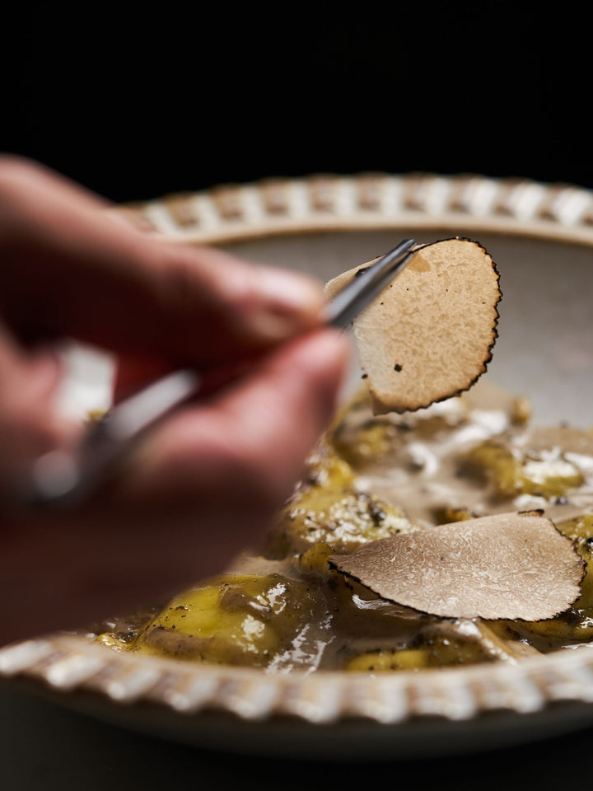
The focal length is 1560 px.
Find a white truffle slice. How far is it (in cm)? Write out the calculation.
Location: (473, 568)
Edge pixels: (330, 560), (582, 570)
Span in the image = √((582 - 330)² + (570 - 560)²) = 252 px
Real span ≈ 5.2 cm
Depth = focal length · real span / span in the image = 1560 · 5.2 / 252 = 32.2 cm
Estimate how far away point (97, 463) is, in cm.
22.6
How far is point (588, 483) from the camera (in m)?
0.398
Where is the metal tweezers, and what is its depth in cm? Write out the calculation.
Location: (170, 394)
Edge pixels: (22, 499), (411, 252)
Span in the image = √((411 - 22)² + (499 - 252)²) = 461 px
Real span ≈ 6.9 cm
Depth = focal length · real span / span in the image = 1560 · 6.9 / 461 = 23.3 cm
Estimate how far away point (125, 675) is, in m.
0.285
